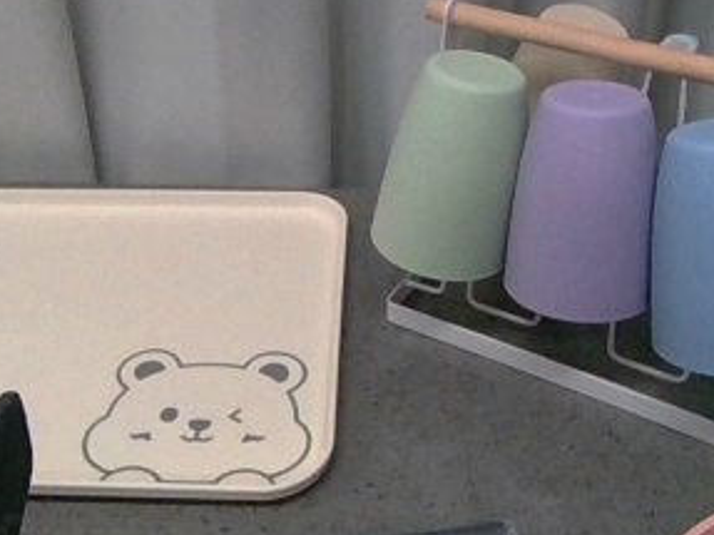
estimated depth of the point at (578, 115) = 468 mm
nearest to cam (the point at (274, 195)|the point at (88, 483)) = the point at (88, 483)
camera proximity the point at (155, 68) vs the point at (334, 416) = the point at (334, 416)
range the point at (140, 287) to the point at (578, 115) = 299 mm
